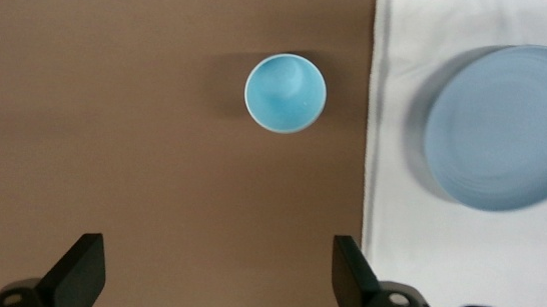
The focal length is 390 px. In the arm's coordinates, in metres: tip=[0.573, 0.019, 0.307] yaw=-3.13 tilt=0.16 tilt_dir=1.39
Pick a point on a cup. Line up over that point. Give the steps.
Cup: at (285, 92)
Going straight down, the gripper lands at: (241, 102)
Gap right in the image ≈ 0.049 m
Gap up in the image ≈ 0.014 m
Image right, in the arm's axes = (cos(yaw), sin(yaw)) = (cos(-3.13), sin(-3.13)) = (-1.000, -0.012)
Image up, in the arm's axes = (-sin(yaw), cos(yaw)) = (0.012, -1.000)
Move = gap right × image right + gap up × image up = 0.049 × (-1.000, -0.012) + 0.014 × (0.012, -1.000) = (-0.049, -0.015) m
Goal = tip + move = (0.573, 0.019) + (-0.049, -0.015) = (0.524, 0.004) m
Distance to move = √((-0.049)² + (-0.015)²) = 0.051 m
Lined up to begin with (within 0.02 m)? 0.051 ≥ 0.02, so no
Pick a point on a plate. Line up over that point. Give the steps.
Plate: at (492, 132)
Going straight down, the gripper lands at: (241, 102)
Gap right in the image ≈ 0.292 m
Gap up in the image ≈ -0.038 m
Image right, in the arm's axes = (cos(yaw), sin(yaw)) = (cos(-3.13), sin(-3.13)) = (-1.000, -0.012)
Image up, in the arm's axes = (-sin(yaw), cos(yaw)) = (0.012, -1.000)
Move = gap right × image right + gap up × image up = 0.292 × (-1.000, -0.012) + (-0.038) × (0.012, -1.000) = (-0.292, 0.034) m
Goal = tip + move = (0.573, 0.019) + (-0.292, 0.034) = (0.281, 0.053) m
Distance to move = √((-0.292)² + 0.034²) = 0.294 m
Lined up to begin with (within 0.02 m)? 0.294 ≥ 0.02, so no
